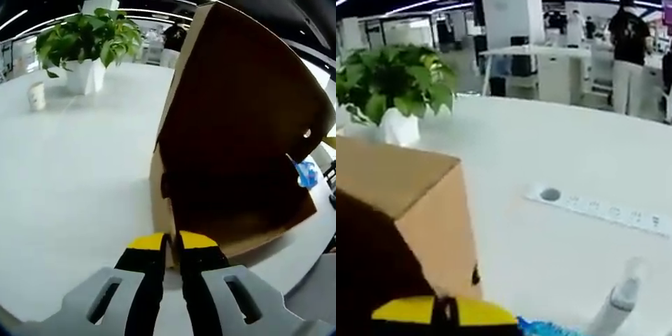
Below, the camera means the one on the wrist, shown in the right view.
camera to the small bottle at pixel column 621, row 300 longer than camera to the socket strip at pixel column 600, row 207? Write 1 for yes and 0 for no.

0

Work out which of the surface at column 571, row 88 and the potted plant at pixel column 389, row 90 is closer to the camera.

The potted plant at pixel column 389, row 90

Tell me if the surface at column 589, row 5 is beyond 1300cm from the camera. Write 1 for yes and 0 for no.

0

